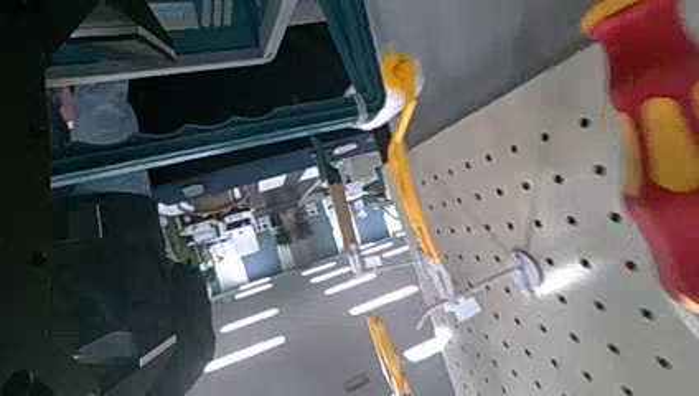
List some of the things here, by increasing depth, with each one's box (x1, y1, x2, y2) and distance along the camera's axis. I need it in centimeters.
1. red and yellow object: [582, 0, 699, 312], 10.1 cm
2. white perforated pegboard: [410, 48, 699, 396], 24.6 cm
3. metal pegboard hook: [417, 249, 542, 328], 28.0 cm

